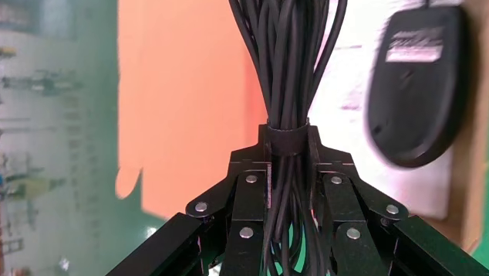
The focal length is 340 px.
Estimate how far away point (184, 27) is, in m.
0.357
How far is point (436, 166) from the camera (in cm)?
22.3
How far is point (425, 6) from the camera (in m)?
0.215
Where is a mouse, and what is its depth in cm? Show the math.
Location: (416, 84)
Edge pixels: (404, 168), (434, 6)
Span in pixels = sqrt((434 - 404)^2 + (168 - 6)^2) = 165 px
Real span ≈ 10.3 cm
Depth = focal length * real span / span in pixels = 340 * 10.3 / 165 = 21.2 cm
